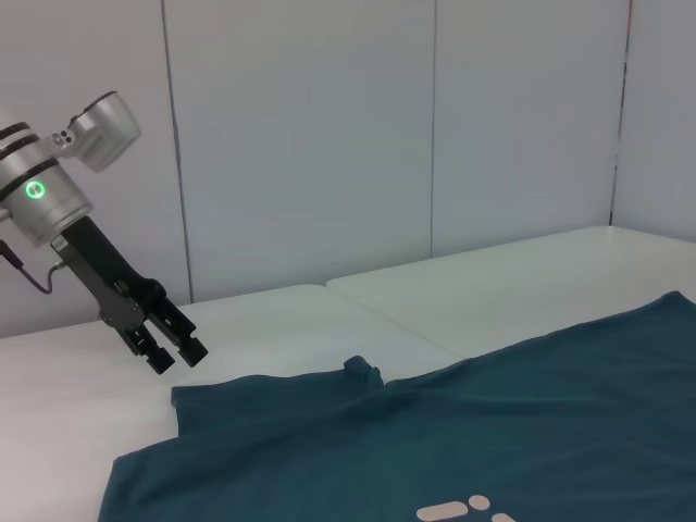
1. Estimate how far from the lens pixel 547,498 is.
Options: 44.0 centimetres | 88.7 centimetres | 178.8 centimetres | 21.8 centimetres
44.0 centimetres
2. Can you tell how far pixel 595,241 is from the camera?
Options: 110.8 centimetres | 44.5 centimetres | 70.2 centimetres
110.8 centimetres
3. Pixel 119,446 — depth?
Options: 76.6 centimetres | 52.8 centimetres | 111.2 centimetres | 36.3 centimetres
52.8 centimetres
